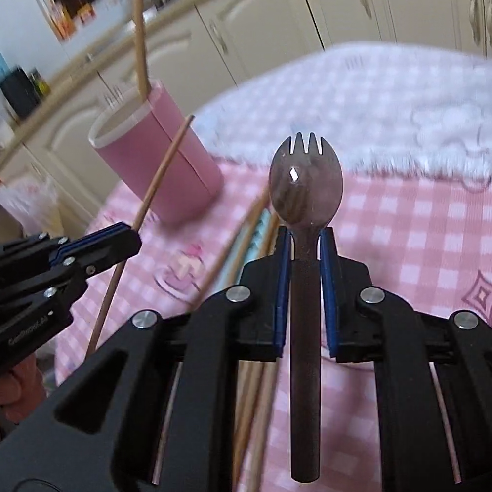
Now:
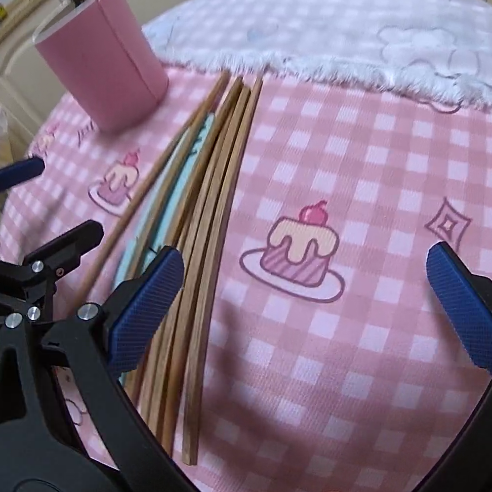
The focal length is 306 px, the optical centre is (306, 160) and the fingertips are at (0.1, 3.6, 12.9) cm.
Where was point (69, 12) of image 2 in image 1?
[124, 118]
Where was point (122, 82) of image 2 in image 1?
[180, 182]
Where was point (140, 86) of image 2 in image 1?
[196, 183]
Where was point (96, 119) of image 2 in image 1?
[156, 212]
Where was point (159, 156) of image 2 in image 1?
[221, 249]
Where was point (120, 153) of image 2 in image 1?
[183, 244]
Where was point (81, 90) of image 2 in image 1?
[140, 187]
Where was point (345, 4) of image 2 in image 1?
[377, 89]
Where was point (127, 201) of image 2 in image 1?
[194, 289]
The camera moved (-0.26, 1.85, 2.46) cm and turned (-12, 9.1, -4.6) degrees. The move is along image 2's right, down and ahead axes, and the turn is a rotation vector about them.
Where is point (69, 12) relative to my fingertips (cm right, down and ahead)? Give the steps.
In image 1: (124, 118)
Lens distortion: too large to triangulate
Estimated depth ≈ 17.6 cm
Right of the camera ≈ -20.0 cm
Down from the camera ≈ -12.5 cm
Offset = (right, down, depth) − fingertips = (-20.0, -12.5, 17.6) − (0.1, 3.6, 12.9) = (-20.1, -16.1, 4.7) cm
Would closing now pinch that exact spot? no
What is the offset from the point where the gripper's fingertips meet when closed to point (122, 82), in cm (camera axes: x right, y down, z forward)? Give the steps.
In image 1: (180, 182)
Lens distortion: too large to triangulate
Estimated depth ≈ 19.5 cm
Right of the camera ≈ -13.9 cm
Down from the camera ≈ -5.9 cm
Offset = (right, down, depth) − fingertips = (-13.9, -5.9, 19.5) − (0.1, 3.6, 12.9) = (-14.0, -9.5, 6.6) cm
Would closing now pinch that exact spot? no
